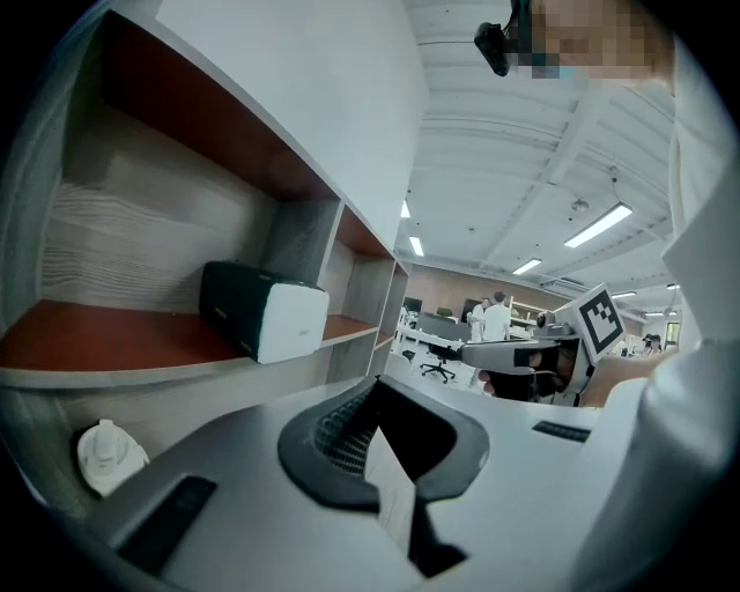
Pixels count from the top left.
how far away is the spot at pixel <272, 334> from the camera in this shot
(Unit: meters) About 0.136m
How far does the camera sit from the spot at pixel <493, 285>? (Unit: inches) About 177.6in
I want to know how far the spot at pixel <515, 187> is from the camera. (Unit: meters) About 1.651m
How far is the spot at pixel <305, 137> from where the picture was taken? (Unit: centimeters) About 25.6cm
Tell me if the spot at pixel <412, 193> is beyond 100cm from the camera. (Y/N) Y
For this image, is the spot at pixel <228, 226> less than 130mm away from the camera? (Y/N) N
